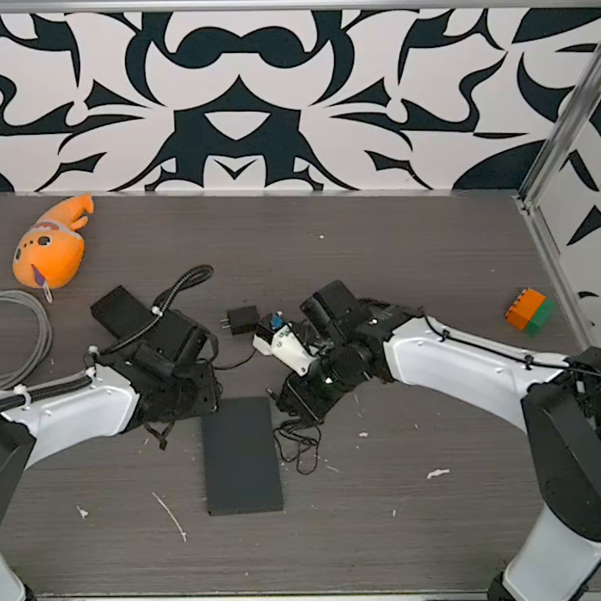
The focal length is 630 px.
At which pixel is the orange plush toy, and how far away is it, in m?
(49, 258), 1.035 m
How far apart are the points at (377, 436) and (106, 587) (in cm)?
42.9
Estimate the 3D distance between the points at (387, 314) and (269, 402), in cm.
28.0
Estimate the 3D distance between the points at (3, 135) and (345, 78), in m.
0.64
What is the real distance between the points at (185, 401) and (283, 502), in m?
0.21
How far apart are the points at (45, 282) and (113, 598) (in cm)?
47.5
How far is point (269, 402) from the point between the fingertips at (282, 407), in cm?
2.0
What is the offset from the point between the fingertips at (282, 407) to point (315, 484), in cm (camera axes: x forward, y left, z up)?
-4.0, -4.1, -9.8
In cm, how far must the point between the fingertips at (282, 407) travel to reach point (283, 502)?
12.8
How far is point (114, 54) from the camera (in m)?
1.06
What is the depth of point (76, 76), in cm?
109.3
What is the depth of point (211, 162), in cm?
123.1
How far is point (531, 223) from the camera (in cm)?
126.4
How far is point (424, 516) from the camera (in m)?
0.85
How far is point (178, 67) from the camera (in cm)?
108.0
